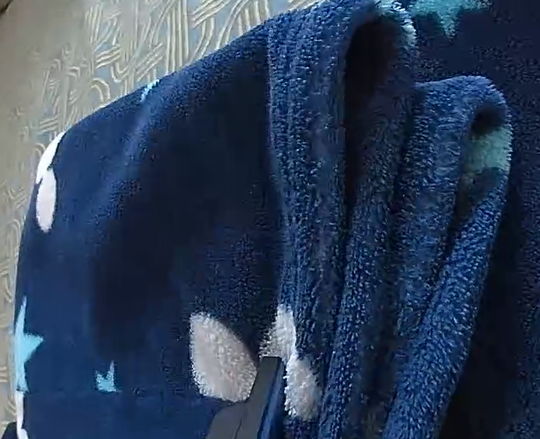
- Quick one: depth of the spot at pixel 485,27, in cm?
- Approx. 11.8 centimetres.
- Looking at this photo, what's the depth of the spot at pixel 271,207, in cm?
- Approx. 13.6 centimetres.
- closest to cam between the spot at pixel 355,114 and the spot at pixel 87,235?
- The spot at pixel 355,114.
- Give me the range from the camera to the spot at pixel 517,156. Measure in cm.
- Approx. 11.0 centimetres.
